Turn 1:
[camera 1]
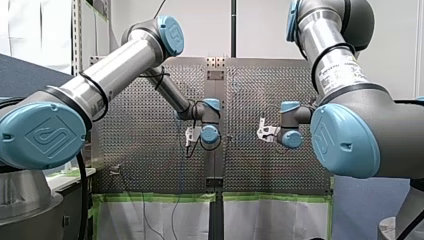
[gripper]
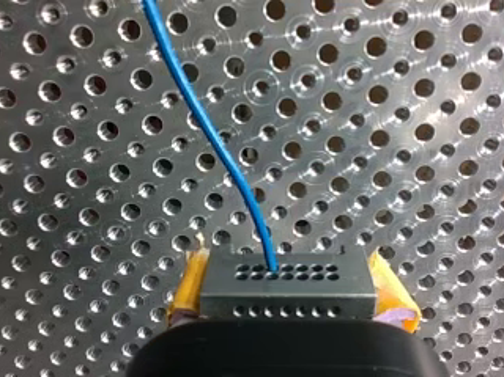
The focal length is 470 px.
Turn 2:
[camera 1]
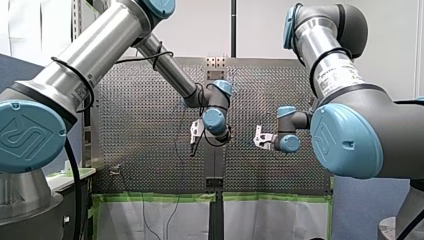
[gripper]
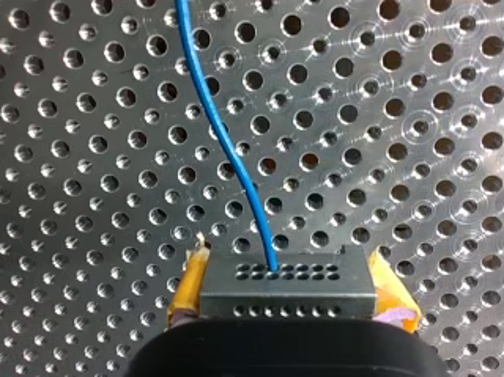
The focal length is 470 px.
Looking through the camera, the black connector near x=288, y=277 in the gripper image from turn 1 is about 4.5 inches away.
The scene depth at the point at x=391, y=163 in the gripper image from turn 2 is 8.4 inches.
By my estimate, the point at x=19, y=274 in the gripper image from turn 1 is 9.6 inches from the camera.
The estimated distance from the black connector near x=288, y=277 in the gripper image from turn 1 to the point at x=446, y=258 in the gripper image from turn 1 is 6.1 inches.
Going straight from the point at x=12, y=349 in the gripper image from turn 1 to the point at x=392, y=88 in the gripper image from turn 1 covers 9.4 inches.
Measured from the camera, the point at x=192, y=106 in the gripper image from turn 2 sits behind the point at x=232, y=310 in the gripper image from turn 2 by 4.6 inches.
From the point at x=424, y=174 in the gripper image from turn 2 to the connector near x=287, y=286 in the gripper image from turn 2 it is 5.3 inches.
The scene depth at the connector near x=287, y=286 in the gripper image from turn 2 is 4.1 inches.
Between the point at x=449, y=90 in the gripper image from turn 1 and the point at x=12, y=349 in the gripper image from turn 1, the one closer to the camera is the point at x=449, y=90 in the gripper image from turn 1.
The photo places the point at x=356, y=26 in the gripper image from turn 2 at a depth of 7.8 inches.
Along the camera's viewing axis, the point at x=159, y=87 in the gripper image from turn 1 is 8.2 inches out.
